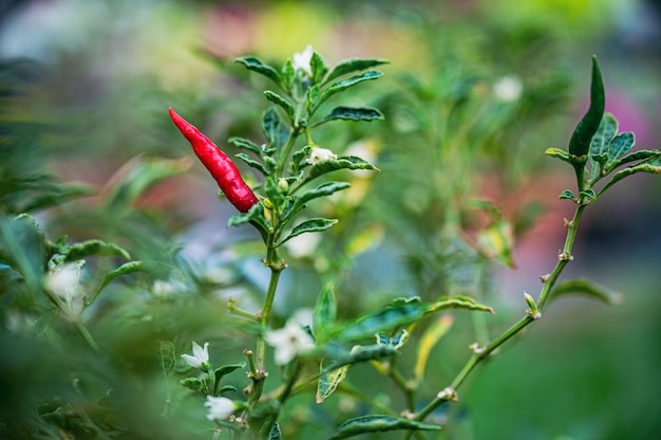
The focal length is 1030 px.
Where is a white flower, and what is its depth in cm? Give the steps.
Position in the image: (289, 342)
Endpoints: (266, 343), (312, 337)
Span in the image = √((312 − 266)² + (343 − 337)²) = 46 px
Actual span ≈ 1.6 cm
Depth = focal length × actual span / span in the image = 1030 × 1.6 / 46 = 35.8 cm
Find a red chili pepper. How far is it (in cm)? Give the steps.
Position in the image: (216, 165)
Endpoints: (170, 107), (251, 206)
Span in the image = √((251 − 170)² + (206 − 107)²) = 128 px
Actual span ≈ 5.0 cm
Depth = focal length × actual span / span in the image = 1030 × 5.0 / 128 = 40.2 cm
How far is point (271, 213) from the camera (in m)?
0.401
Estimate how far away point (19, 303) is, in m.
0.373
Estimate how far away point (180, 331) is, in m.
0.392
